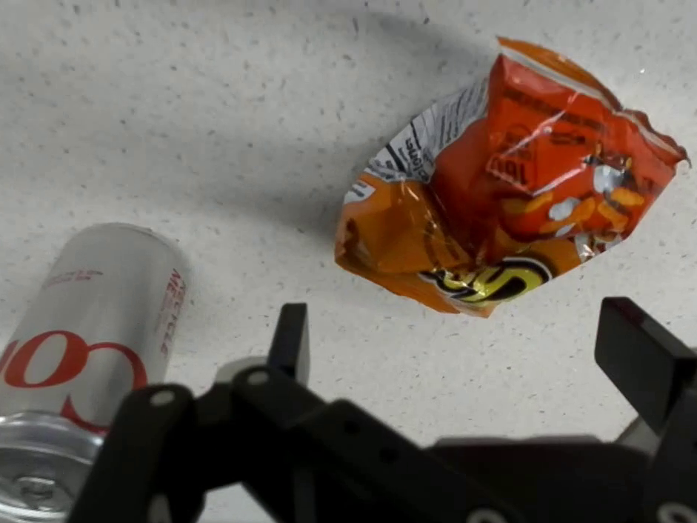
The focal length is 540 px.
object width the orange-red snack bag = 3.0 inches
